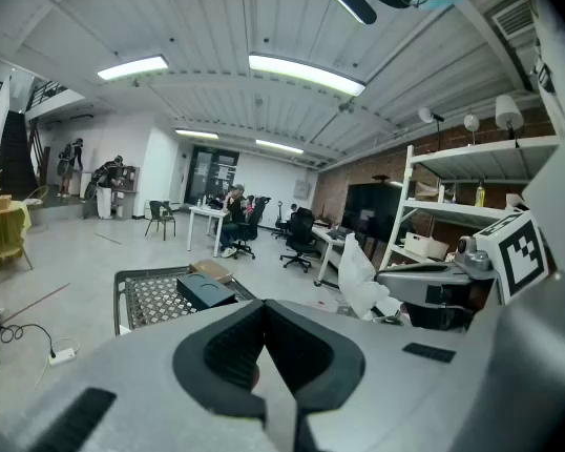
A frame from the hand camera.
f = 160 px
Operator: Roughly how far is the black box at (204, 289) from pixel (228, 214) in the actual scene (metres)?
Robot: 2.34m
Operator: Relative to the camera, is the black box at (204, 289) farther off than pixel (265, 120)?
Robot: nope
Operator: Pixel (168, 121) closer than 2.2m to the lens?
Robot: nope
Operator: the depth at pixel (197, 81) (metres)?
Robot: 1.69m
